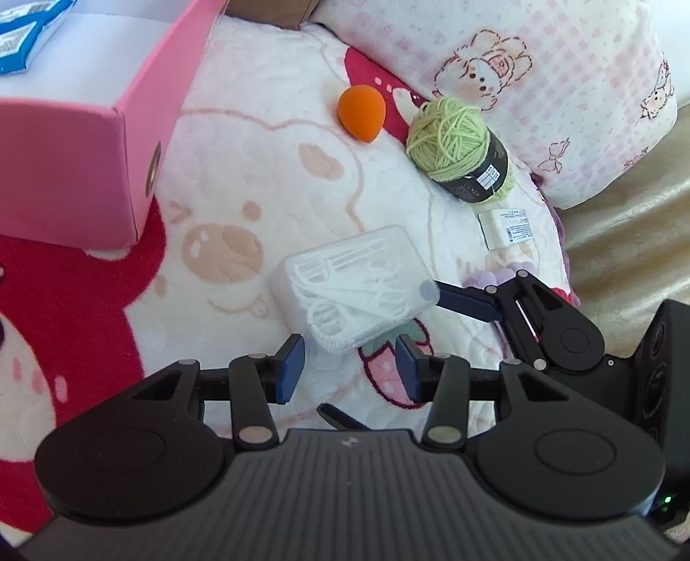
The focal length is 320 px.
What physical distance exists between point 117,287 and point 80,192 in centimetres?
7.2

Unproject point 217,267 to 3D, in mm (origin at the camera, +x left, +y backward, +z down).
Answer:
(72, -167, 1)

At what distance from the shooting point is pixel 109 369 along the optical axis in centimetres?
11.7

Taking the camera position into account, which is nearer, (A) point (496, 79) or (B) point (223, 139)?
(B) point (223, 139)

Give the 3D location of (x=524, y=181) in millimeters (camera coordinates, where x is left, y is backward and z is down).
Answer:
(-274, -435, -132)

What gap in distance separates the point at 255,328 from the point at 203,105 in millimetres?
152

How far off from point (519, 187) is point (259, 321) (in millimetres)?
409

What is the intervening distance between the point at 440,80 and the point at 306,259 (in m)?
0.291

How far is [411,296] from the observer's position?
0.616 feet

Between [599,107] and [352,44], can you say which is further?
[599,107]

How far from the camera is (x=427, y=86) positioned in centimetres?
33.0

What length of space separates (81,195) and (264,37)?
0.798ft

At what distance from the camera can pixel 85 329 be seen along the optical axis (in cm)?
11.5

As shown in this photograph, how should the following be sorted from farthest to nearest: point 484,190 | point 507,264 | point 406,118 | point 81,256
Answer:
1. point 507,264
2. point 406,118
3. point 484,190
4. point 81,256

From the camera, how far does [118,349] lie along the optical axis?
12.3 centimetres

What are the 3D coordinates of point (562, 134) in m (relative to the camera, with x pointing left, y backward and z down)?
(-0.327, -0.381, -0.200)

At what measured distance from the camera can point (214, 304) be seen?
16.0 centimetres

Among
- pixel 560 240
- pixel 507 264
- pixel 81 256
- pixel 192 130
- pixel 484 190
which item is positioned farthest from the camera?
pixel 560 240

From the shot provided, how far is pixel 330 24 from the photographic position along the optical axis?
270mm

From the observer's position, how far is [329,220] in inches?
8.46

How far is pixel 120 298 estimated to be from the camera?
0.131m

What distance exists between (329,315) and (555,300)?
0.451 ft

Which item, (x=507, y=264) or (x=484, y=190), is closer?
(x=484, y=190)
